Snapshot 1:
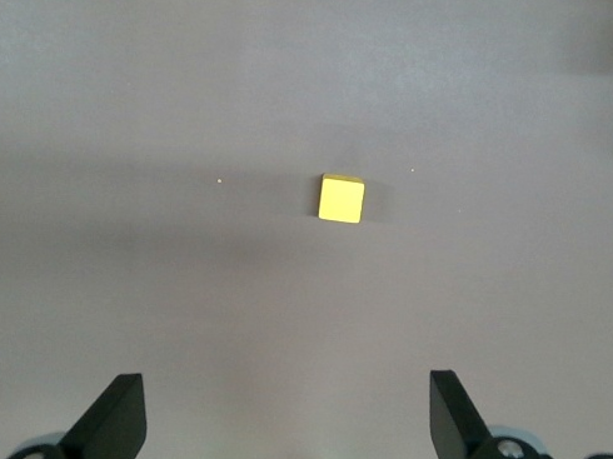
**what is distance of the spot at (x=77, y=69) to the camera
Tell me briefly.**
About 23.3 inches.

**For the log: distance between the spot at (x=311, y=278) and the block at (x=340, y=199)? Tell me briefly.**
It's about 5.2 inches.

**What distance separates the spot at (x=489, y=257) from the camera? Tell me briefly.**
About 24.7 inches from the camera.

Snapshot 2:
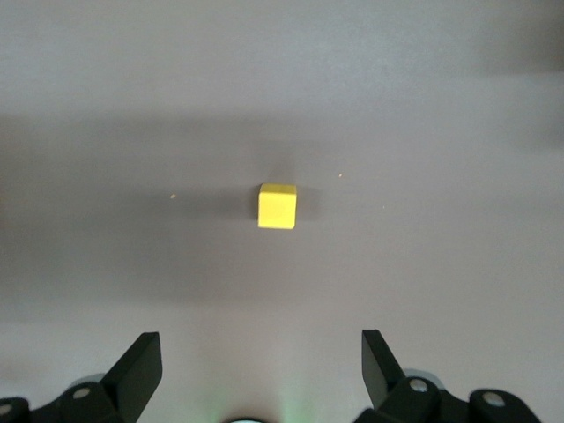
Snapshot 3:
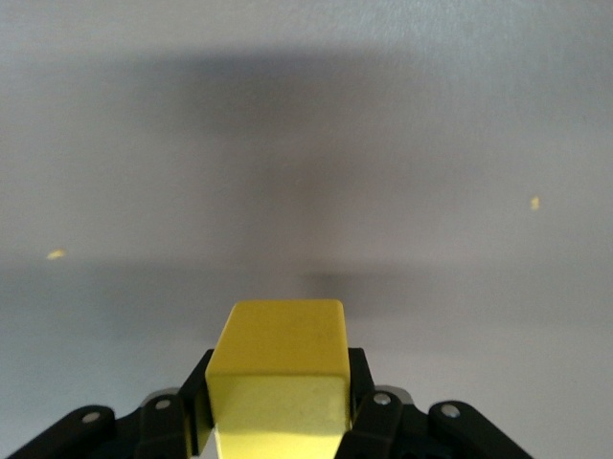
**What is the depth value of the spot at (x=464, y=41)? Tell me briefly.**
I'd estimate 5.5 inches.

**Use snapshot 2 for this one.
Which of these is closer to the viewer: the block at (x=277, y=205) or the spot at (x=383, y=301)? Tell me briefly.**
The block at (x=277, y=205) is closer to the camera.

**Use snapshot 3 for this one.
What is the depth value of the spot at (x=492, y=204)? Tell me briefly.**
It's about 6.5 inches away.

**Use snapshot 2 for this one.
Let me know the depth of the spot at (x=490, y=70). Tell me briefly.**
Roughly 16.9 inches.

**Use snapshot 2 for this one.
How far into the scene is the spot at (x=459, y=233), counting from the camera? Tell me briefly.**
Looks like 20.0 inches.

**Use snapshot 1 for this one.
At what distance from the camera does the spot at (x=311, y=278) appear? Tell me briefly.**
Roughly 25.5 inches from the viewpoint.

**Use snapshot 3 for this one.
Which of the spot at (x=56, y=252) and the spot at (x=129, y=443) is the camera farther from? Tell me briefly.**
It would be the spot at (x=56, y=252).

